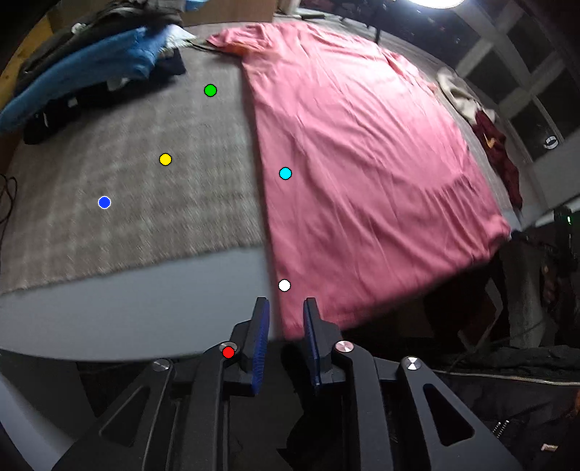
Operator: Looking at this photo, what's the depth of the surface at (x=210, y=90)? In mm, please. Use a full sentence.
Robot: The image puts the surface at (x=210, y=90) at a depth of 239 mm.
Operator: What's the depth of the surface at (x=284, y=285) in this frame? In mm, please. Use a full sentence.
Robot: The surface at (x=284, y=285) is at a depth of 181 mm.
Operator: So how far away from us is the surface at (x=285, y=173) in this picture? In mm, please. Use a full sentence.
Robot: The camera's distance to the surface at (x=285, y=173) comes out to 212 mm.
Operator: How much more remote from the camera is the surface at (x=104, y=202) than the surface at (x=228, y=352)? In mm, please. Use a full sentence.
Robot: The depth offset of the surface at (x=104, y=202) relative to the surface at (x=228, y=352) is 98 mm.
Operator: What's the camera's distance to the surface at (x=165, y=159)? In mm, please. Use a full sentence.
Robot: Seen from the camera, the surface at (x=165, y=159) lies at a depth of 197 mm.
